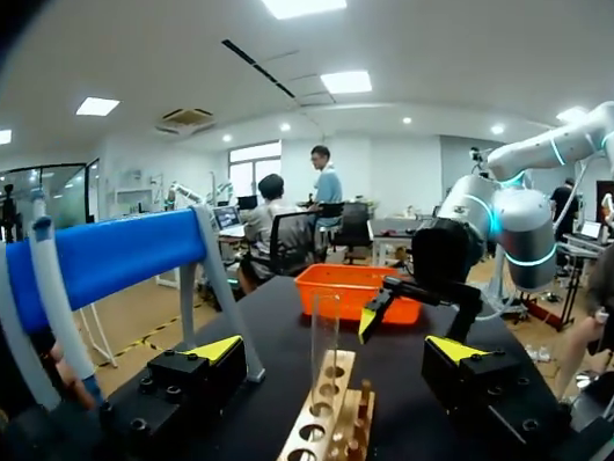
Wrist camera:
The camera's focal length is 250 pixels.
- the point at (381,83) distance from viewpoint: 2.79 meters
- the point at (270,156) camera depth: 5.89 meters
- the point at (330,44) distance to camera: 1.95 meters
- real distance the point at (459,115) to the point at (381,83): 1.62 meters
